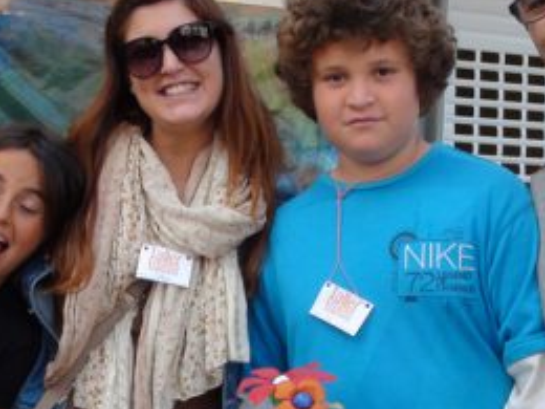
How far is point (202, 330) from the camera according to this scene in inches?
98.4

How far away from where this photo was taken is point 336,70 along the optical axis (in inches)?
94.3

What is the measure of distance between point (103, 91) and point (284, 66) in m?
0.45

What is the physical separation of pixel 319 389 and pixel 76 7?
3162 mm

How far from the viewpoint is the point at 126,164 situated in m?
2.64

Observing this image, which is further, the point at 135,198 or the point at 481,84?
the point at 481,84

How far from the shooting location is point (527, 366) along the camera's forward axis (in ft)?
7.19

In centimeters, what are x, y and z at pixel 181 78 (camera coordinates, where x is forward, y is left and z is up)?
(259, 19, 26)

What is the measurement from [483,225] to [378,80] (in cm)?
34

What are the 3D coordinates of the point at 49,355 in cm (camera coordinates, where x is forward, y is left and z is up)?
(258, 47, -32)

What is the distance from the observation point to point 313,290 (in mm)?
2345

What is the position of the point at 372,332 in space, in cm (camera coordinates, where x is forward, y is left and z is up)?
(228, -18, -24)

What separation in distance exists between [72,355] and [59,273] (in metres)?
0.18

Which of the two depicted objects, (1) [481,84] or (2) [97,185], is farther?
(1) [481,84]

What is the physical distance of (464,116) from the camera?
7.24 metres

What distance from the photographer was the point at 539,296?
2.22m

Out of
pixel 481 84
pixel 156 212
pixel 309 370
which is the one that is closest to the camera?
pixel 309 370

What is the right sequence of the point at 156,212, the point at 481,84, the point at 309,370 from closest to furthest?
the point at 309,370, the point at 156,212, the point at 481,84

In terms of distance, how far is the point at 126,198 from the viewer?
259cm

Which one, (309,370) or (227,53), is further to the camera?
(227,53)

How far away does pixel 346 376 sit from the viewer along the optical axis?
7.45 feet

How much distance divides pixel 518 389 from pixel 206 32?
0.98 m

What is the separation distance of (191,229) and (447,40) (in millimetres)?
632
